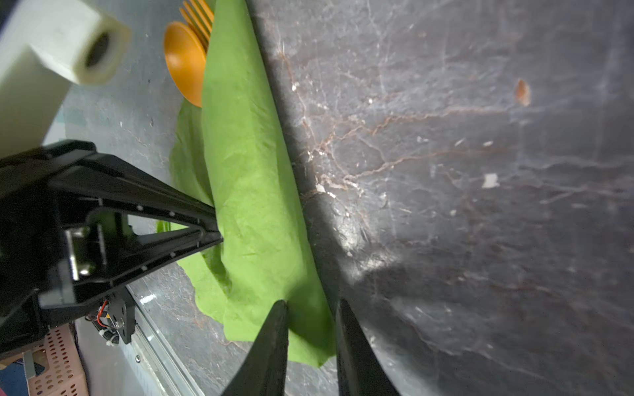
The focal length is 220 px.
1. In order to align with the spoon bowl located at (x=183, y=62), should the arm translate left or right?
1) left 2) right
1) left
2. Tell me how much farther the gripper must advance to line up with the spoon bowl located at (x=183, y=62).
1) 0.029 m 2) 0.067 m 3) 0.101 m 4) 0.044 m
3) 0.101 m
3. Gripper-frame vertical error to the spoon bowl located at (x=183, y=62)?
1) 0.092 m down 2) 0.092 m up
2) 0.092 m up
